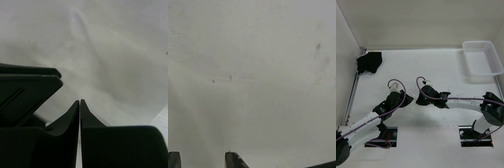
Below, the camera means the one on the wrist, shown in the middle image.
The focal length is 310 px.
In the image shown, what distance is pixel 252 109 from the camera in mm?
317

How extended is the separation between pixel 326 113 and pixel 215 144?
220mm

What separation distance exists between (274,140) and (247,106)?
0.06 meters

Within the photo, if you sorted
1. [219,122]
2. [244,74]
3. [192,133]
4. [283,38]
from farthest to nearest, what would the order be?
[283,38] → [244,74] → [219,122] → [192,133]

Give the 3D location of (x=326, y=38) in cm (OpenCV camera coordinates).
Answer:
(9.9, -6.0, 44.1)

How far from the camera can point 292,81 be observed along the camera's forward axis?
37.7cm

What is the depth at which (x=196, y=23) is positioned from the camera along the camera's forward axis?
25.9 cm

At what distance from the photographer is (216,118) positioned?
0.907 ft

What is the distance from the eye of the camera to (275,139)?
35.2cm

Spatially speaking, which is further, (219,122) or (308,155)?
(308,155)

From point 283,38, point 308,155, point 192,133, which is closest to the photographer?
point 192,133

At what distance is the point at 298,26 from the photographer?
387 millimetres

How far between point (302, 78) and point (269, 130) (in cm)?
8.8

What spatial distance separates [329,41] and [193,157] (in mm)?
276

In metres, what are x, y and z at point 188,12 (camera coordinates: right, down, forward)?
(-0.052, -0.058, 0.253)

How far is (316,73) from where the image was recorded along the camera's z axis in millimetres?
423

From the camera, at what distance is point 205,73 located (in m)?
0.27

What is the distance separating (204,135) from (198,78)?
5.1 cm

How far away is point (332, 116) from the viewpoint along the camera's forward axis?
1.521 feet

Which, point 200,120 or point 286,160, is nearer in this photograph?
point 200,120

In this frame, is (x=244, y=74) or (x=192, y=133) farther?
(x=244, y=74)

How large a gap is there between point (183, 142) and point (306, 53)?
216 millimetres

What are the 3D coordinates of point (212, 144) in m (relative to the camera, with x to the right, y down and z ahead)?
(-0.036, 0.055, 0.273)
